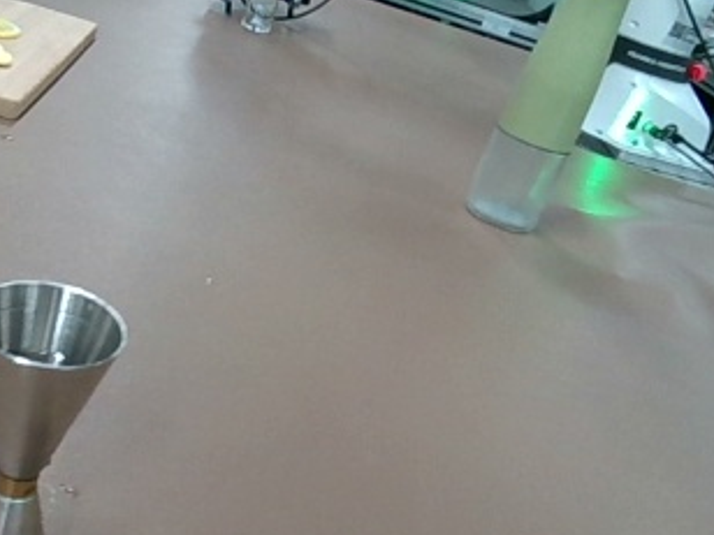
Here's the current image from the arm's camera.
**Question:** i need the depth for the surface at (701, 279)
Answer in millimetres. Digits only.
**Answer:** 930

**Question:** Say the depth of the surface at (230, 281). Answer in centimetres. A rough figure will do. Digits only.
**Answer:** 58

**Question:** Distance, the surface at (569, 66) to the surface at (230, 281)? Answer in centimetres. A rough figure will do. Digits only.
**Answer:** 39

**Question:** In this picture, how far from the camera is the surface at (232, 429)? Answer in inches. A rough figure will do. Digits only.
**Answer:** 18

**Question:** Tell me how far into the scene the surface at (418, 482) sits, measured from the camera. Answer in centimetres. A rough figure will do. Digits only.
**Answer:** 46

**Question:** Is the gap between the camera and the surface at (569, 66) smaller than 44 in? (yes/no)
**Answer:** Yes

